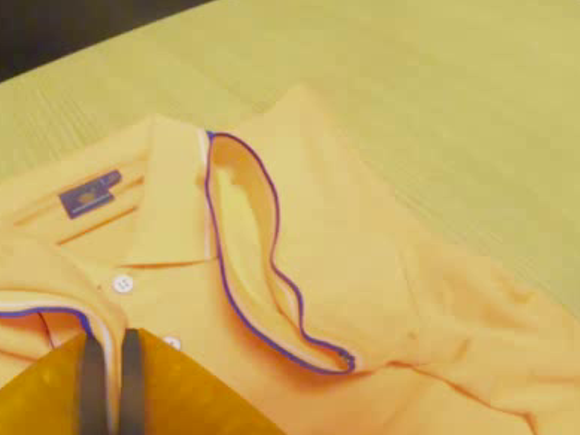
> how far apart point (x=403, y=207) and the orange polo shirt at pixel (x=467, y=349)
A. 50 mm B. 26 mm C. 179 mm D. 94 mm
D
> how far apart point (x=24, y=87) and point (x=254, y=85)
A. 907 mm B. 439 mm C. 212 mm
C
> how far apart point (x=169, y=192) and point (x=9, y=140)
A. 161 mm B. 55 mm C. 113 mm D. 79 mm
A
> how far apart point (x=209, y=274) and point (x=149, y=88)
A. 201 mm B. 133 mm
A
> The orange polo shirt at pixel (x=467, y=349) is less than 100 mm from camera, true?
A. No B. Yes
A
